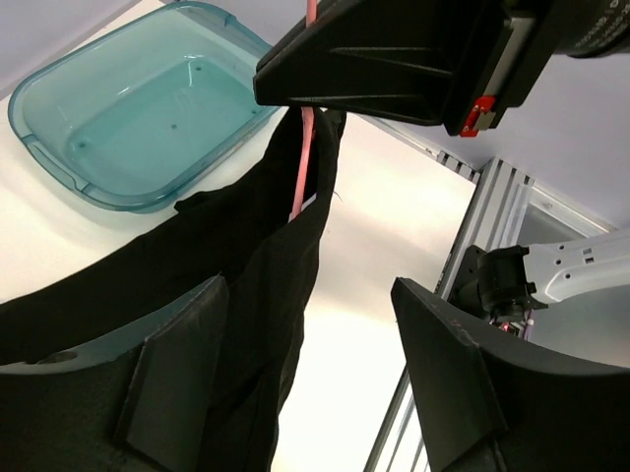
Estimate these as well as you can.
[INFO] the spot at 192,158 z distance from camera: 59.1 centimetres
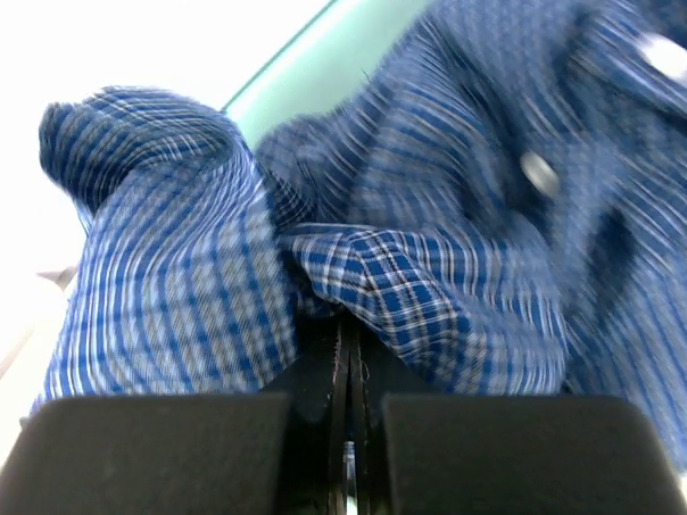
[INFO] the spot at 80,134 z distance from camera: 12.6 centimetres
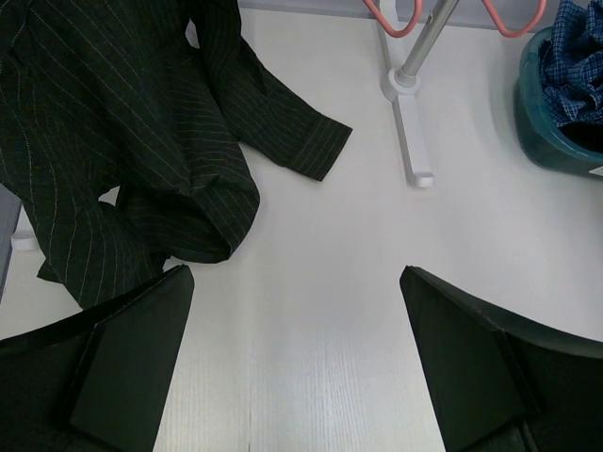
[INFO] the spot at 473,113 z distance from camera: 61.1 centimetres
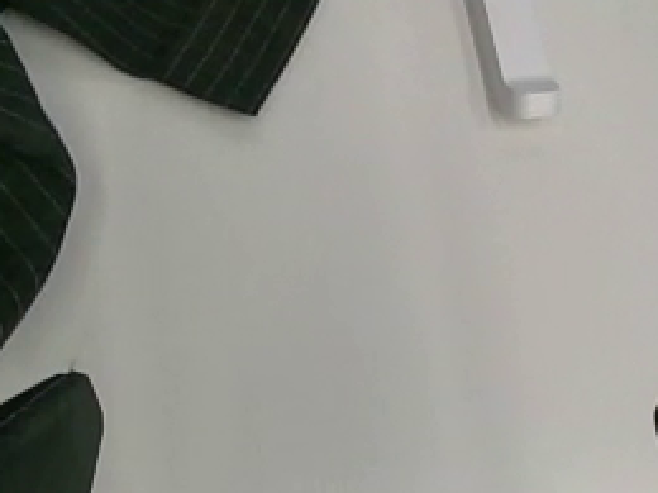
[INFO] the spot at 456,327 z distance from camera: 49.3 centimetres
